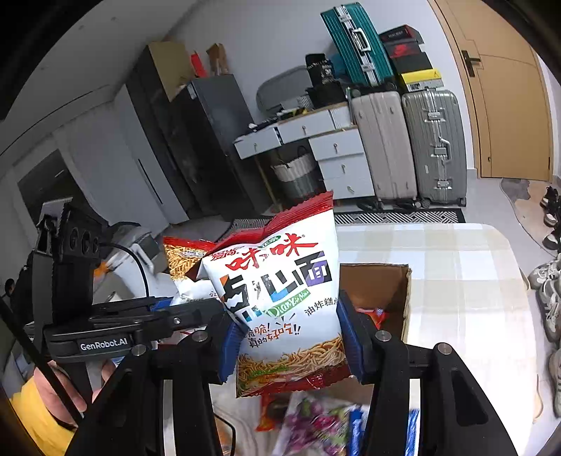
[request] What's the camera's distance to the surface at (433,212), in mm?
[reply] 1411 millimetres.
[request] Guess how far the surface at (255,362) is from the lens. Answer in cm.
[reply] 9.7 centimetres.
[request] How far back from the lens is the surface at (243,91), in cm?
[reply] 203.9 centimetres.
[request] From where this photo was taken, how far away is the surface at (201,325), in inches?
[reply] 5.6 inches.
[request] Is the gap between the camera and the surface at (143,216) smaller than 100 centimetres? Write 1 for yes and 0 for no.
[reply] 0
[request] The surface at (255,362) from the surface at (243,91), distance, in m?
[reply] 2.733 metres.
